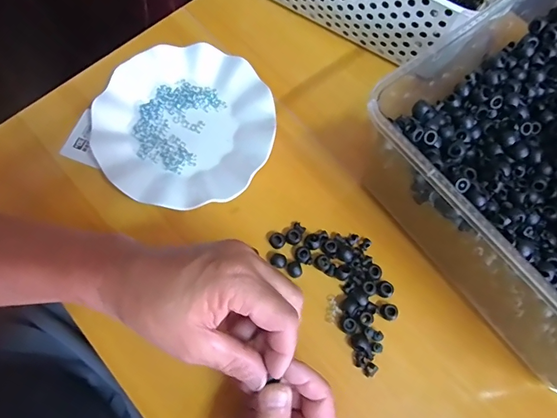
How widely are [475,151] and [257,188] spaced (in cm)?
21.2

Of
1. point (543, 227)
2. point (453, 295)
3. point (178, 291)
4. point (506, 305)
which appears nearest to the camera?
point (178, 291)

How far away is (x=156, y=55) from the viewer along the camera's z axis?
1.444ft

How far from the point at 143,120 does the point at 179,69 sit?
70 millimetres

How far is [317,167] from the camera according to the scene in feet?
1.424

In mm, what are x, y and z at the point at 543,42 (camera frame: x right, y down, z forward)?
(251, -158, 396)

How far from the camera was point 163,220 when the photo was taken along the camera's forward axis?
396 millimetres

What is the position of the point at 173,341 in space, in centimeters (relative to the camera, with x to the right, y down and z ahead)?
(-6.4, 8.0, 24.1)

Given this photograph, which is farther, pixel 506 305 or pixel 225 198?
pixel 225 198

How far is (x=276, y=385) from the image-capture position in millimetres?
276

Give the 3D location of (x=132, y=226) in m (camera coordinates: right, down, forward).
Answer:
(-0.142, 0.017, 0.390)

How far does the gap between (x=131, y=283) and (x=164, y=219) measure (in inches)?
6.11

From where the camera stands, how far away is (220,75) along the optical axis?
0.444m

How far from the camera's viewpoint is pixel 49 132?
0.421 m

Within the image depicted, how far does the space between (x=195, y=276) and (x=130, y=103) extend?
0.266 metres

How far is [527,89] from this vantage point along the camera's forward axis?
38.9cm

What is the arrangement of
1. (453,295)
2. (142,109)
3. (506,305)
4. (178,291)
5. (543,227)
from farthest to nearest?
(142,109), (453,295), (543,227), (506,305), (178,291)

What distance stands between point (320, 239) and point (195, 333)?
181 millimetres

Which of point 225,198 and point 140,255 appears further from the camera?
point 225,198

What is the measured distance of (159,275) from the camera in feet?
0.814

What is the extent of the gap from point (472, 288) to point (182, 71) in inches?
14.09

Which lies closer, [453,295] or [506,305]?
[506,305]

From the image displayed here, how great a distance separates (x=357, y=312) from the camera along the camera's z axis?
1.220ft
